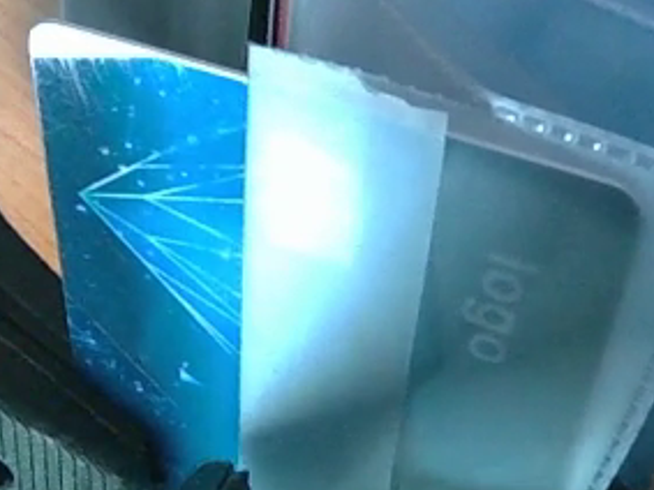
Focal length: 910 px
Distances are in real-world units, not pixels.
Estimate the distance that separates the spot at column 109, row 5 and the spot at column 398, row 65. Estimated: 80 mm.
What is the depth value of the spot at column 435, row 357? The depth is 80 mm.
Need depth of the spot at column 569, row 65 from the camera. I'd estimate 89 mm.
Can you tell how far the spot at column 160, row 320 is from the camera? Looks like 93 mm.
